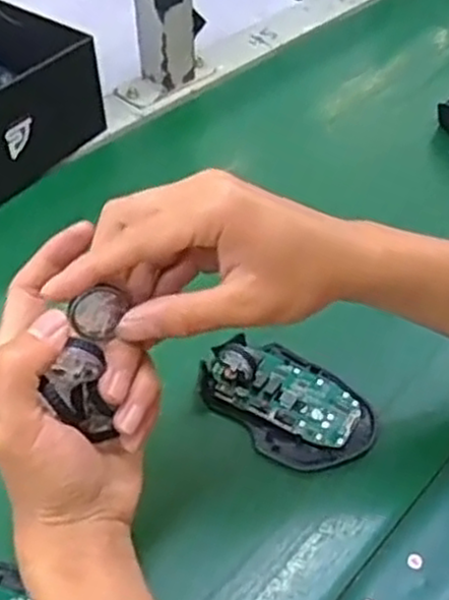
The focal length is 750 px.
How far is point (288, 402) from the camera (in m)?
0.47
